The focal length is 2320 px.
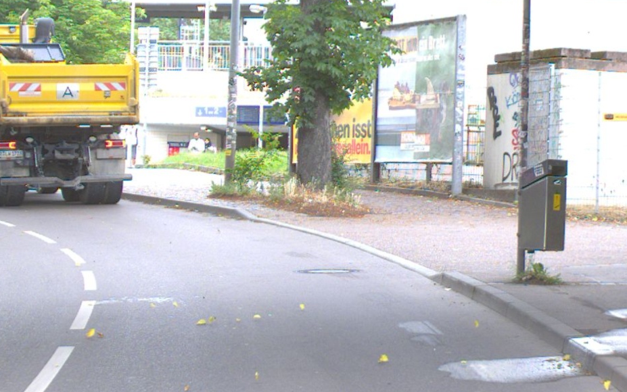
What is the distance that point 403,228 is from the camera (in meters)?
33.6

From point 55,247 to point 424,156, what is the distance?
46.3ft

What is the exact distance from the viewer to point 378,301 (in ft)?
69.7

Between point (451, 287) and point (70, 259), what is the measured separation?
21.4 feet

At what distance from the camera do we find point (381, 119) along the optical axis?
45645 mm

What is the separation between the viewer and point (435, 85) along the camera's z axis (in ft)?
142

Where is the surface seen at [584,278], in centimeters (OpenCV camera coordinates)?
(263, 80, 2242)

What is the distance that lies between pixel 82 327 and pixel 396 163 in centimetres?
2632

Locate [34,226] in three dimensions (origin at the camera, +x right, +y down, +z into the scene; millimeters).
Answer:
(-4338, 472, 36038)

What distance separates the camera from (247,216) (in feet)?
122

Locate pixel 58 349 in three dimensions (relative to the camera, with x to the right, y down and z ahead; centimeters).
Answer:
(-185, 111, 1684)

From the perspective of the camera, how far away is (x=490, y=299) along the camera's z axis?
70.2ft

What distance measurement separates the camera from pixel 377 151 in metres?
45.8

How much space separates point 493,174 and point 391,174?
4.33 meters

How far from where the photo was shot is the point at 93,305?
2120 cm

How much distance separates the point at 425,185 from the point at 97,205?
6252 mm

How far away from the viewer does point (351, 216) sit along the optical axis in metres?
36.3
